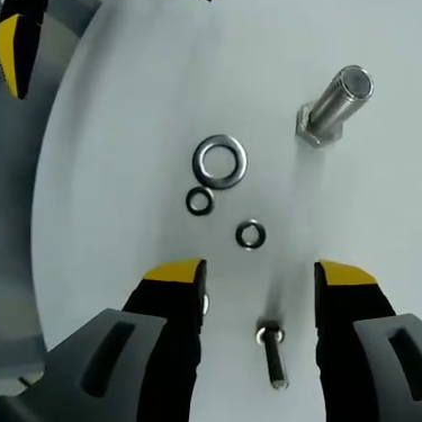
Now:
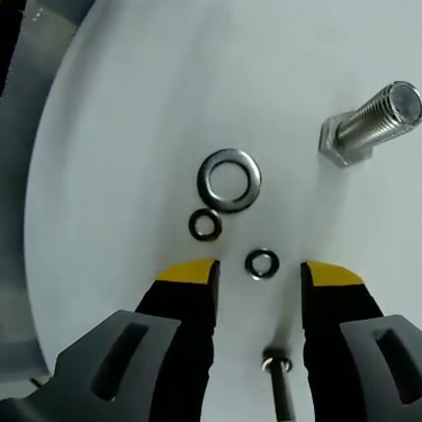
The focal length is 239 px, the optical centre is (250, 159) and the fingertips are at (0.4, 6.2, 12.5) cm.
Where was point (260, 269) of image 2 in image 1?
[249, 240]
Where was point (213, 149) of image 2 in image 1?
[205, 135]
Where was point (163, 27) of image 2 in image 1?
[161, 37]
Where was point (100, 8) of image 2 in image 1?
[102, 20]
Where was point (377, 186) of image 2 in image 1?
[351, 163]
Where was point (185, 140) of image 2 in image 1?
[181, 129]
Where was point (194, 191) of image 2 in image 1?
[189, 172]
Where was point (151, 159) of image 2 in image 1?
[152, 147]
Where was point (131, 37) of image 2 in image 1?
[131, 46]
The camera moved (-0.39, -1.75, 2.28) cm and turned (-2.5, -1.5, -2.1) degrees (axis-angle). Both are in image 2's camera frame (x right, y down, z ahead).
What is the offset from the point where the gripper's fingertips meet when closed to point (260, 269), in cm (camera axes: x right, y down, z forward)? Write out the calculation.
Same point in image 1: (249, 240)
Lens distortion: too large to triangulate
Depth by eye ~ 12.5 cm
Right of the camera ~ 0.6 cm
Down from the camera ~ 6.2 cm
From the fingertips = (right, down, depth) - fingertips = (0.6, 6.2, 12.5) - (0.4, 6.2, 12.5) = (0.2, 0.0, 0.0) cm
If I closed now, would that point be between the fingertips? yes
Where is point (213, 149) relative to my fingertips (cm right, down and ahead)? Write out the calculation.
Same point in image 1: (205, 135)
Lens distortion: small
Corrected for the turn = (205, 135) rotated by (2.5, 1.5, 2.1) degrees = (212, 123)
Disparity in y = 123 - 149 = -26 px
Pixels from centre = 123 - 159 = -36 px
Depth = (focal length * move down - pixels from centre * move ahead) / disparity = (239 * (-1.75) - (-36) * 2.28) / (-26) = (-418.25 - (-82.08)) / (-26) = -336.17 / (-26) = 12.9 cm
Right of the camera = (x - centre x) * depth / focal length = (213 - 250) * 12.9 / 239 = -2.0 cm
Down from the camera = (y - centre y) * depth / focal length = (149 - 159) * 12.9 / 239 = -0.5 cm
From the fingertips = (right, down, depth) - fingertips = (-2.0, -0.5, 12.9) - (0.4, 6.2, 12.5) = (-2.4, -6.7, 0.4) cm
If I closed now, would that point be between the fingertips? no
